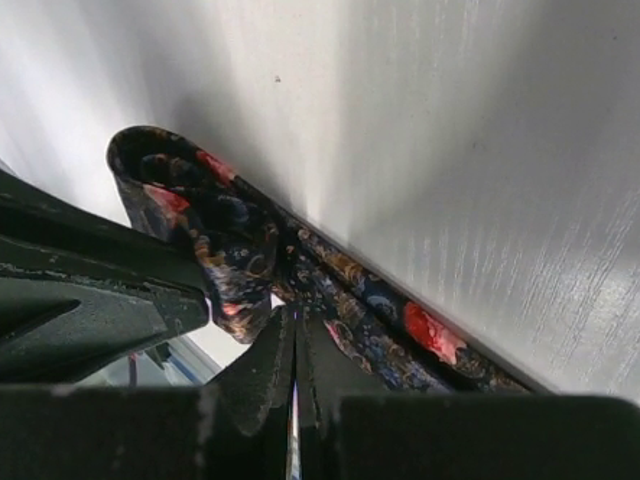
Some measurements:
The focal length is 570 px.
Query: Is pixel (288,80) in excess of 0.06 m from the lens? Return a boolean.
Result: true
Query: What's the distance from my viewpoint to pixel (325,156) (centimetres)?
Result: approximately 15.3 cm
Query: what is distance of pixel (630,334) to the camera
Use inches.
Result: approximately 4.5 in
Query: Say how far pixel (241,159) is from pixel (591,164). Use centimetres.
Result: approximately 11.6 cm
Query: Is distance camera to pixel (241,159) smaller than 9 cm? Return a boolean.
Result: false
